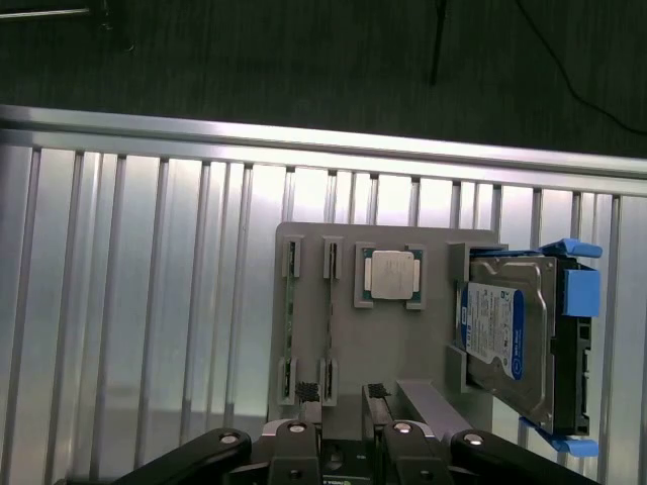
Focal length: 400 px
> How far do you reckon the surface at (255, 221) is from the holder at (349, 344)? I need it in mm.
Looks like 143 millimetres.
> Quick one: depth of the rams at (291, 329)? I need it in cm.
I'd estimate 36.2 centimetres.
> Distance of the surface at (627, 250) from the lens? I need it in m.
Depth: 0.388 metres.
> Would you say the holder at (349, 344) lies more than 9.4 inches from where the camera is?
yes
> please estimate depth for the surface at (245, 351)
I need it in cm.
About 36.8 centimetres from the camera.
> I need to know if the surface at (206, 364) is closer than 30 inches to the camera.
yes
